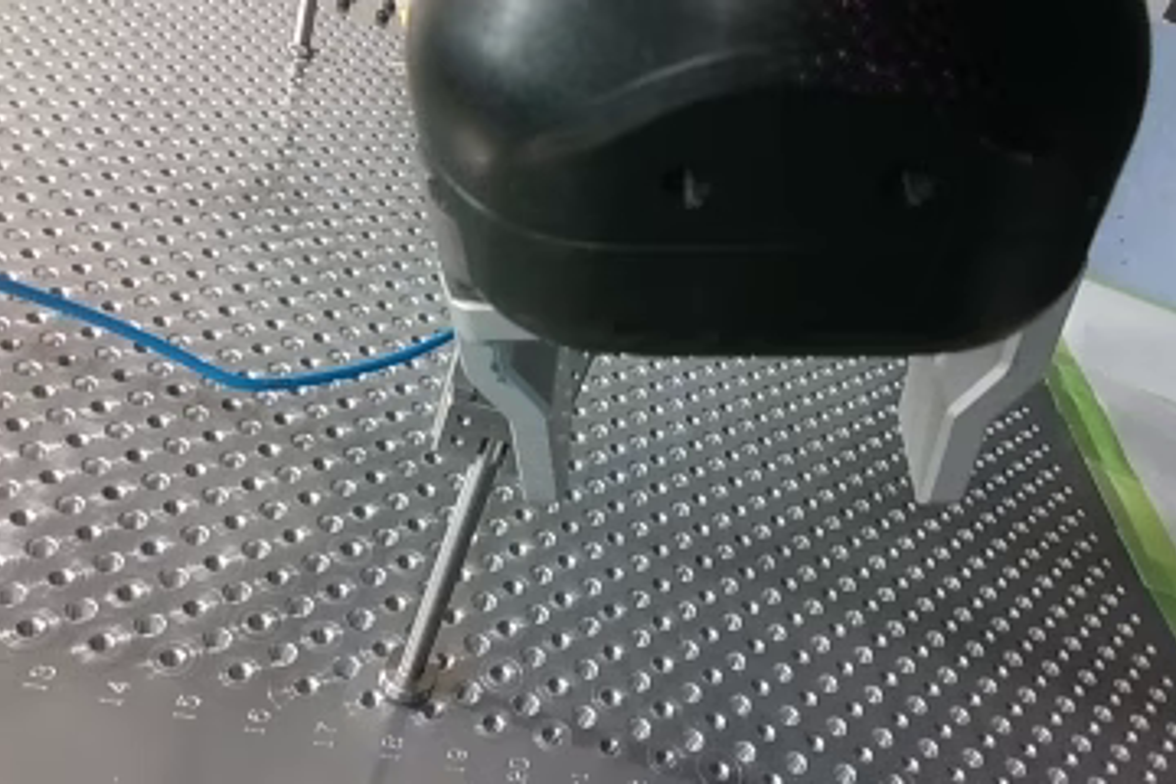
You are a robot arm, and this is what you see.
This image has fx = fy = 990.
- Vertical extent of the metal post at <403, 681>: 4 inches.
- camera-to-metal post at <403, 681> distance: 13 inches.
